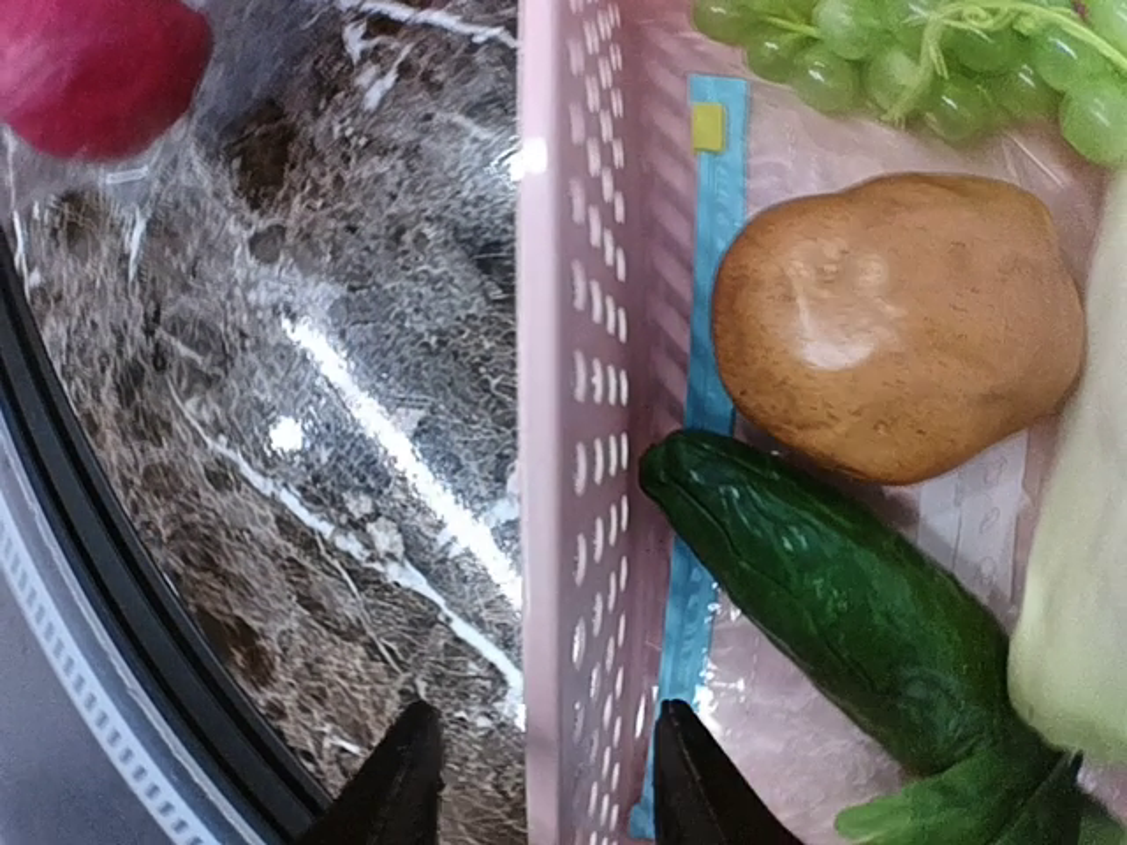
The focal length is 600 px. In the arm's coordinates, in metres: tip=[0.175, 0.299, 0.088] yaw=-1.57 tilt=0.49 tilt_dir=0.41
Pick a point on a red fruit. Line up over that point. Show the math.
Red fruit: at (99, 74)
Going straight down, the gripper lands at: (549, 729)
Gap right in the picture: about -0.126 m
Gap up in the picture: about 0.149 m
Picture right, in the arm's axes = (cos(yaw), sin(yaw)) = (cos(-1.57), sin(-1.57)) = (0.001, -1.000)
Picture up, in the arm's axes = (-sin(yaw), cos(yaw)) = (1.000, 0.001)
Move = gap right * picture right + gap up * picture up = -0.126 * (0.001, -1.000) + 0.149 * (1.000, 0.001) = (0.149, 0.126) m
Target = tip + move = (0.175, 0.299) + (0.149, 0.126) = (0.324, 0.425) m
Length of the move = sqrt(0.149^2 + 0.126^2) = 0.195 m
Already lined up (within 0.02 m)? 0.195 >= 0.02, so no
